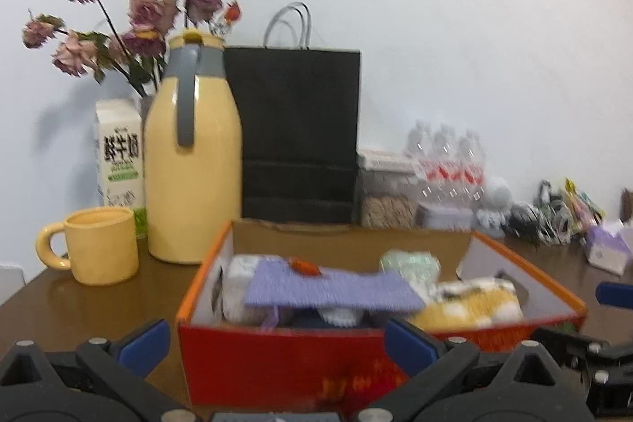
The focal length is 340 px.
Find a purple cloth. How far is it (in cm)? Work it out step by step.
Position in the image: (325, 290)
Endpoints: (250, 282), (412, 289)
Size in the image = √((412 − 250)² + (289 − 282)²) = 162 px
Real size ≈ 14.0 cm
Depth = focal length × real size ÷ size in the image = 340 × 14.0 ÷ 162 = 29.4 cm
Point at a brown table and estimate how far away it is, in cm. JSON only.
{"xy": [69, 310], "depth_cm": 30.6}
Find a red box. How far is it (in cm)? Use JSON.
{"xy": [280, 369], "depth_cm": 19.0}
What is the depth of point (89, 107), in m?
0.608
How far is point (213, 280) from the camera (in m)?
0.278
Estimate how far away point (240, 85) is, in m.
0.520
